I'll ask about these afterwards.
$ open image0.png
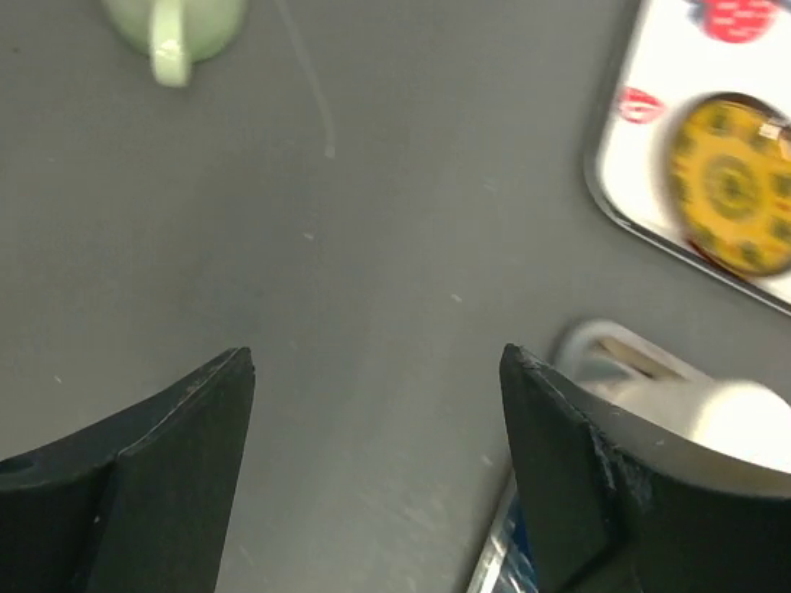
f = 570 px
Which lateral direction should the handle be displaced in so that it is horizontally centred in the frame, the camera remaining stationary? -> right
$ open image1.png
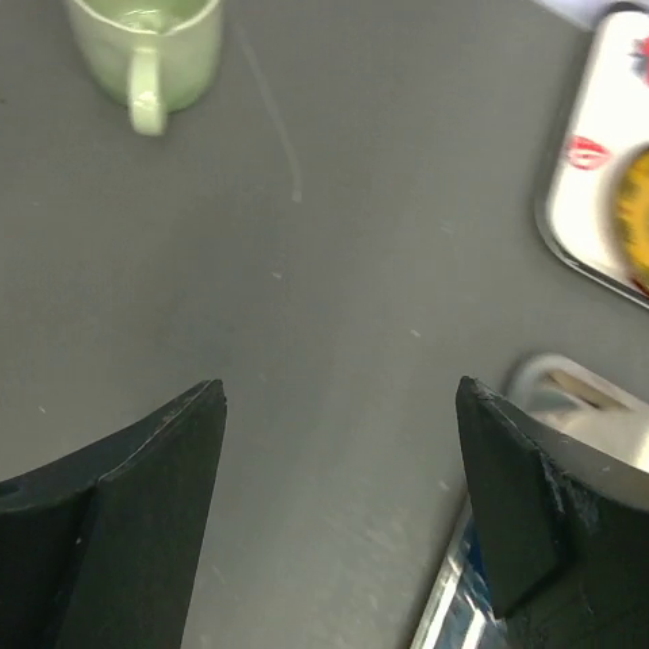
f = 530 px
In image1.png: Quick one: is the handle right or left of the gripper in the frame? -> left
